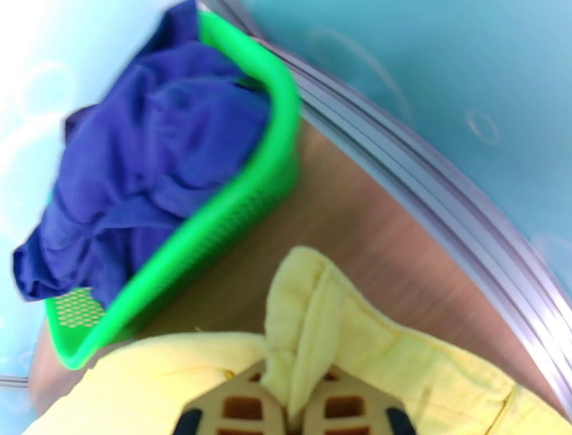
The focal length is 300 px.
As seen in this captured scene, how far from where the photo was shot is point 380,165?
0.25 meters

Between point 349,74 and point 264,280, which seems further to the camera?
point 349,74

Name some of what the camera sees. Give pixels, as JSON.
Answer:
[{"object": "trousers", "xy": [309, 322]}]

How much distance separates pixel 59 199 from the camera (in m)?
0.20

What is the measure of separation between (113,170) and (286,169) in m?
0.14

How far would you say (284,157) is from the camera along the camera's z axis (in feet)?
0.54

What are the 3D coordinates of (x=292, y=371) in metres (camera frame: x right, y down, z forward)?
(-0.001, 0.042, 0.080)

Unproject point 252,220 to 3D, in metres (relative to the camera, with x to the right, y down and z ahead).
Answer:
(-0.034, -0.003, 0.243)

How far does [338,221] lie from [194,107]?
0.14 meters

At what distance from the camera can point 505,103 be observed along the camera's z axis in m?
0.13

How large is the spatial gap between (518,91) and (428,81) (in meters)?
0.08

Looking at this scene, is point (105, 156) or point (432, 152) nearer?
point (105, 156)

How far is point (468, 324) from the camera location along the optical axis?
0.572 feet

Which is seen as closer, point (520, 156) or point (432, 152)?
point (520, 156)

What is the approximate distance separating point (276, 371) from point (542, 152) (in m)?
0.18

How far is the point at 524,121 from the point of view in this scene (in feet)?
0.41

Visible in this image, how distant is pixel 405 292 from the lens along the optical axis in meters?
0.20

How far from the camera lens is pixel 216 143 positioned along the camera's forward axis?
0.494 feet
